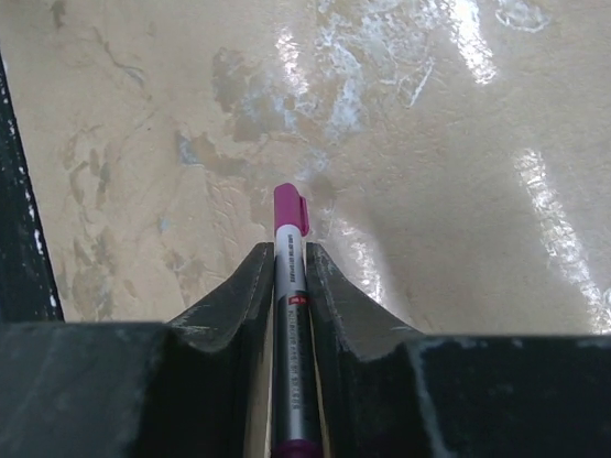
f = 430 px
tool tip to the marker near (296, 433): 3 inches
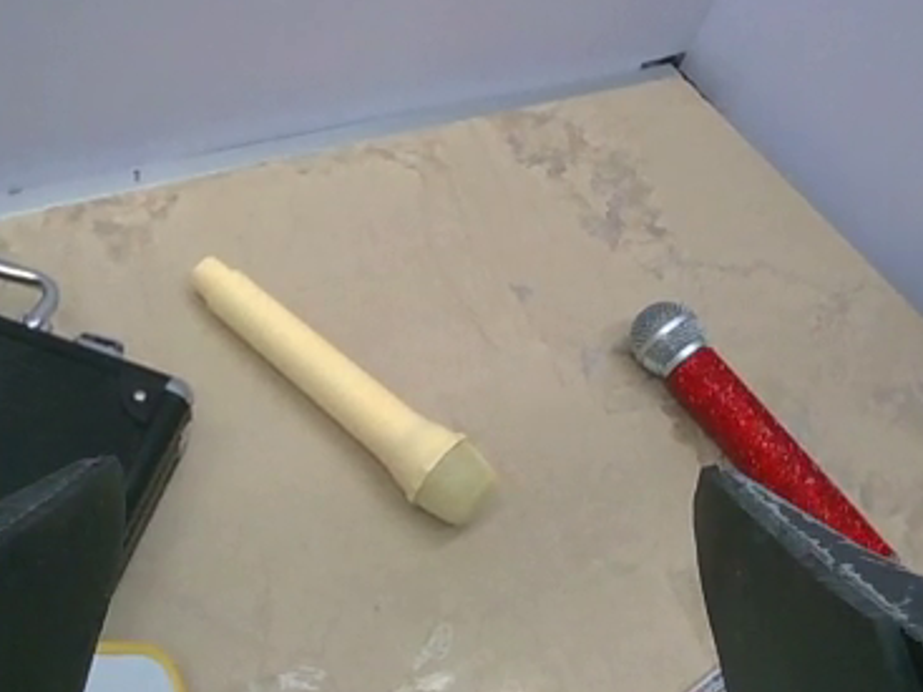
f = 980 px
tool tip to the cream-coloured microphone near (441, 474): 16 inches
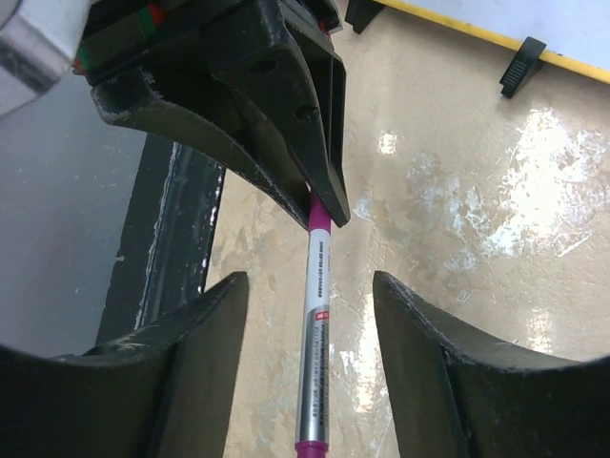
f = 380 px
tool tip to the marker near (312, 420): 2 inches
